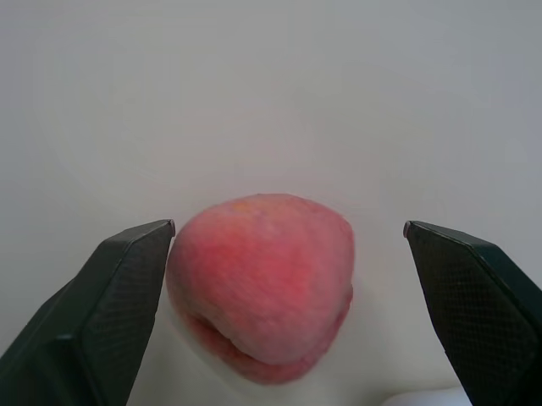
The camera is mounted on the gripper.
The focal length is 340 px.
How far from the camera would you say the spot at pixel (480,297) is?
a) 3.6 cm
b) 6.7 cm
b
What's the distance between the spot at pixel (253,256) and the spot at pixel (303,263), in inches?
0.5 in
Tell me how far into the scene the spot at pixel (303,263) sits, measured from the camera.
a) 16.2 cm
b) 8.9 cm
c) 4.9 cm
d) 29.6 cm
b
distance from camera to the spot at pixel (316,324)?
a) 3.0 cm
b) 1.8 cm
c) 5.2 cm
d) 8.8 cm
d
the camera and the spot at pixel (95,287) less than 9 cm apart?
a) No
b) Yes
b
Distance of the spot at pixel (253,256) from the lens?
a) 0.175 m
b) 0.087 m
b
